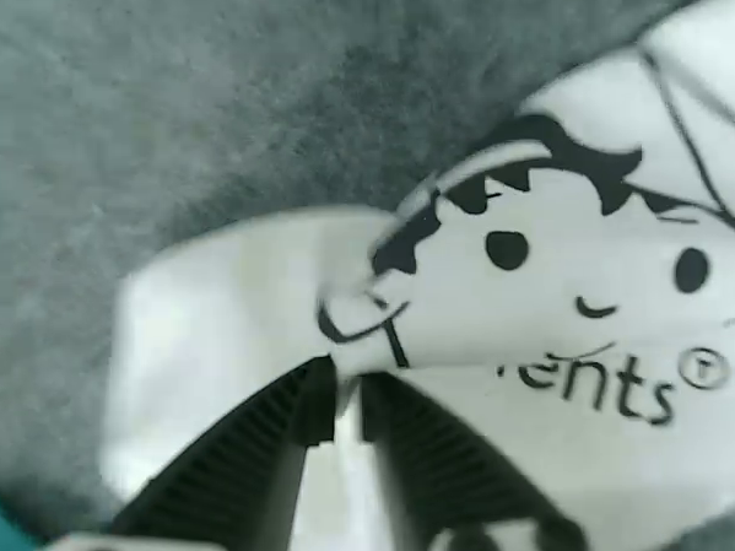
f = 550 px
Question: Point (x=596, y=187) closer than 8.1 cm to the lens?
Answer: No

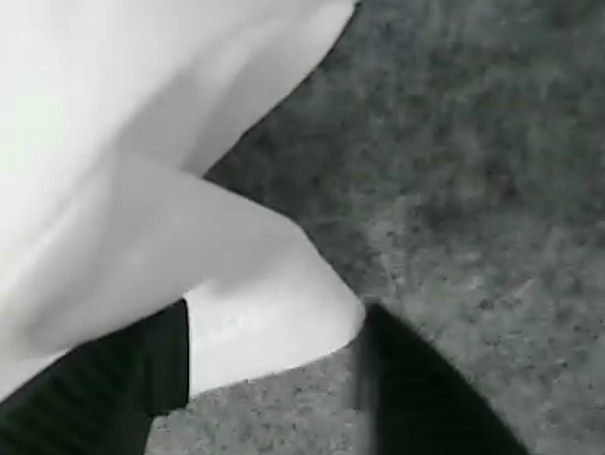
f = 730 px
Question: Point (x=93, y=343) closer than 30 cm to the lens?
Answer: Yes

